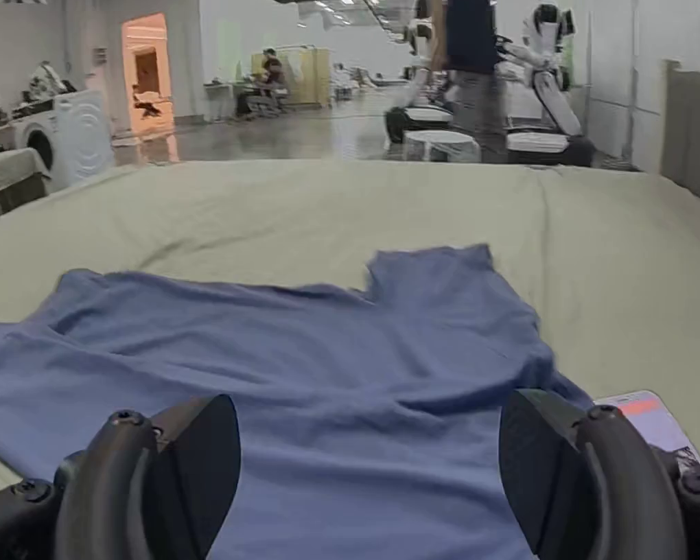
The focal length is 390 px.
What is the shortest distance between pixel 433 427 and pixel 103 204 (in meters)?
0.957

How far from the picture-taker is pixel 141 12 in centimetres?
587.1

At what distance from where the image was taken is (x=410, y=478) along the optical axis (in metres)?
0.229

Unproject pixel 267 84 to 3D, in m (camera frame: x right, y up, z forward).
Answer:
(-1.645, 3.784, 6.877)

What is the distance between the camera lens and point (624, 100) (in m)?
2.705

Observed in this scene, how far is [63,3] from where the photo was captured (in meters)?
5.028

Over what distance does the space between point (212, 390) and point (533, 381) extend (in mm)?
272

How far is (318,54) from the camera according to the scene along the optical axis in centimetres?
697.1

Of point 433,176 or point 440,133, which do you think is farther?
point 440,133

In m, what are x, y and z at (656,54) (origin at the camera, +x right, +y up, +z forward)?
(2.393, 1.671, 2.046)

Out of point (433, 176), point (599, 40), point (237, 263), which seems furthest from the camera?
point (599, 40)

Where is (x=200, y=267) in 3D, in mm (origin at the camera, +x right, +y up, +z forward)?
(-216, 15, 541)

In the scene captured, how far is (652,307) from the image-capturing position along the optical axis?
1.275 feet

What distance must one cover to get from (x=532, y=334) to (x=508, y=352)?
0.035 metres

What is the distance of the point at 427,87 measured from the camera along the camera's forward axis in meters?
3.843

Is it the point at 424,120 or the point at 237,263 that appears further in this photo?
the point at 424,120

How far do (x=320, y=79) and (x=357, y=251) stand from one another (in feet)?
25.459

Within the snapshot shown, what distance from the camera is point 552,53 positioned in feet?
6.485

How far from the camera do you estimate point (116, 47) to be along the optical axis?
20.379 ft

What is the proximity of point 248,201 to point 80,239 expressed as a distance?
369mm

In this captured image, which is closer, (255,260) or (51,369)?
(51,369)

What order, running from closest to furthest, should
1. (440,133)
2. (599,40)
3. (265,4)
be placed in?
(440,133), (599,40), (265,4)

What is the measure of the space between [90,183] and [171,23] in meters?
7.223
